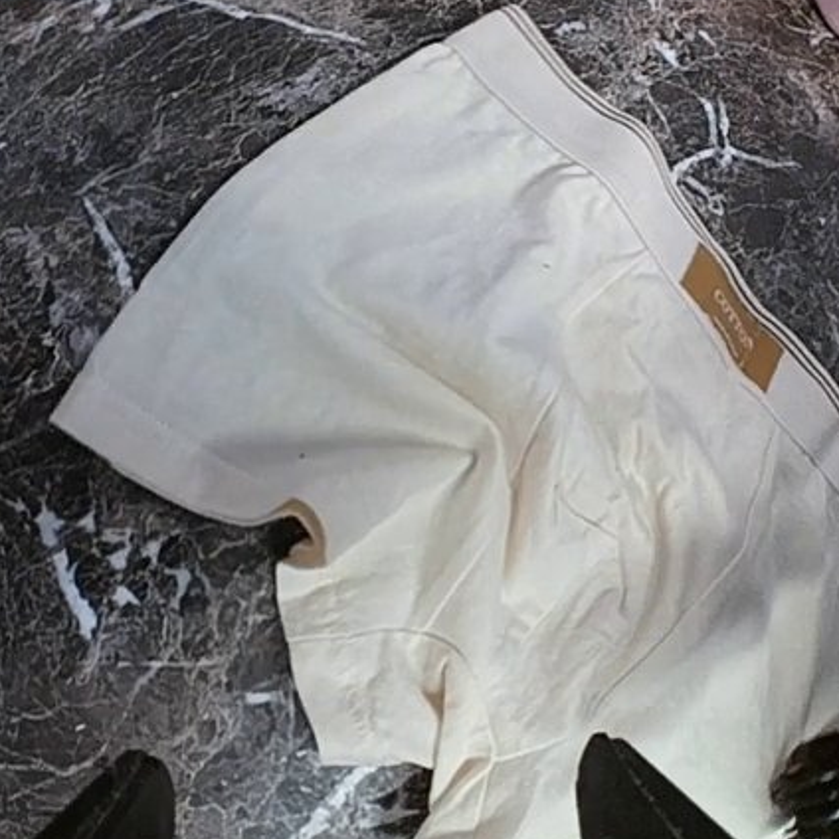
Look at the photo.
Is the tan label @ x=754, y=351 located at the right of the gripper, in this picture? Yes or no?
Yes.
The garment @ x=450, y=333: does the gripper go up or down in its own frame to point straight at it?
up
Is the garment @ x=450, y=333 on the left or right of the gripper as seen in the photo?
right
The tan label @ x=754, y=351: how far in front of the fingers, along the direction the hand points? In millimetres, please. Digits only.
155
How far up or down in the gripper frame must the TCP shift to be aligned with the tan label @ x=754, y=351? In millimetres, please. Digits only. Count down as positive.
-21
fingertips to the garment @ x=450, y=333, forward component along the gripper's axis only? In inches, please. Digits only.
5.3
